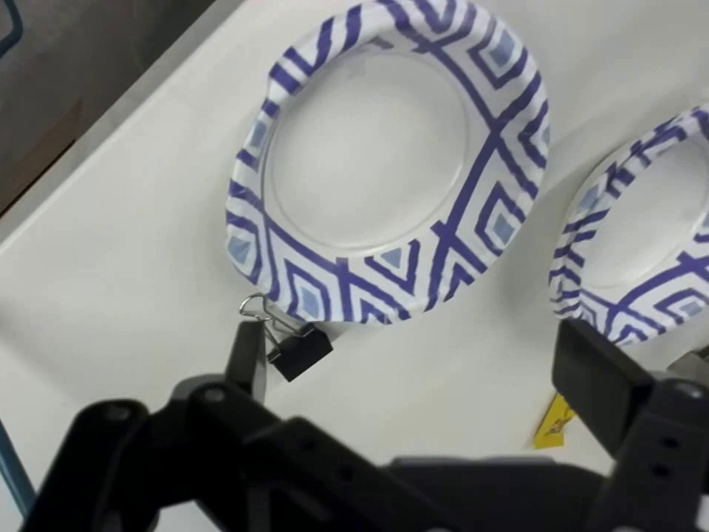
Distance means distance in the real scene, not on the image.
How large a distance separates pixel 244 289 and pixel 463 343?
157 millimetres

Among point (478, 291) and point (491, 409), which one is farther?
point (491, 409)

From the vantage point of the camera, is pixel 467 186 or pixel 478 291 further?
pixel 478 291

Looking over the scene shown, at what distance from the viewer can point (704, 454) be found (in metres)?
0.094

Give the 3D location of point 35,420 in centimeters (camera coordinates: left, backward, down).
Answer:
(17.0, -27.6, 8.3)

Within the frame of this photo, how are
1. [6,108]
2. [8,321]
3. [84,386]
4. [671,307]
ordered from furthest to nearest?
[6,108]
[671,307]
[84,386]
[8,321]

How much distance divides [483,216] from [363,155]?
0.068 m

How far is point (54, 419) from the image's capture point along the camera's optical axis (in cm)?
27.9

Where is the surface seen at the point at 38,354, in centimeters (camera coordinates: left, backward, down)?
(15.6, -25.6, 4.4)

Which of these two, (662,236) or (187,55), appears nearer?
(187,55)

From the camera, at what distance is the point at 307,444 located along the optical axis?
0.091 meters

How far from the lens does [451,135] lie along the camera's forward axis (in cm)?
27.0

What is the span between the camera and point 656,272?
0.373 m

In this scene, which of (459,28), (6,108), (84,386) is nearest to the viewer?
(459,28)

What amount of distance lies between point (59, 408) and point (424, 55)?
253mm

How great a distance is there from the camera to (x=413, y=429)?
1.283 feet

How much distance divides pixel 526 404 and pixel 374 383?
14.1 cm

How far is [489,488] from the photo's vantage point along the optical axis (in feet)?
0.301

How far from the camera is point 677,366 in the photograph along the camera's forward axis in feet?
1.528

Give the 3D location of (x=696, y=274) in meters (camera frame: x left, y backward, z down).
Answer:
(-0.217, -0.364, 0.006)

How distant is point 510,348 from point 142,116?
0.279 m

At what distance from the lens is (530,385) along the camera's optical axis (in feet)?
1.354

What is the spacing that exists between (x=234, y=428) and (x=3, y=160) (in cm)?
114.8
